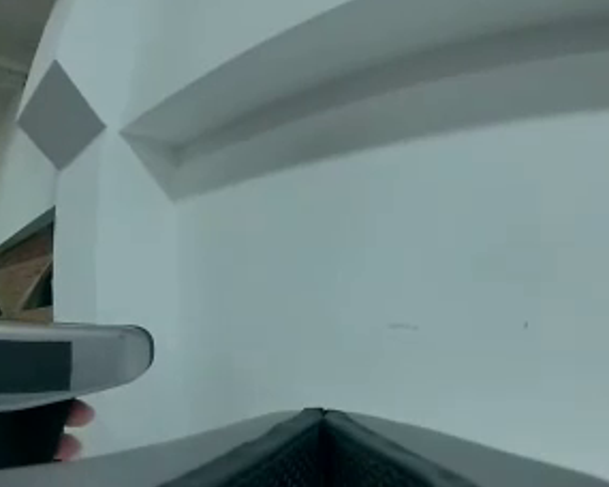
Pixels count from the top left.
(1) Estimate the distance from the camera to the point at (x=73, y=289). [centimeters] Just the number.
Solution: 71.8
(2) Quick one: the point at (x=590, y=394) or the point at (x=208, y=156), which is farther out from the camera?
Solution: point at (x=208, y=156)
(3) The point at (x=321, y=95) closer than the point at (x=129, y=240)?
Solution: yes
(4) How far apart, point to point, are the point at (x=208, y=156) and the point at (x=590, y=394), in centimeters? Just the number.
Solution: 81.2
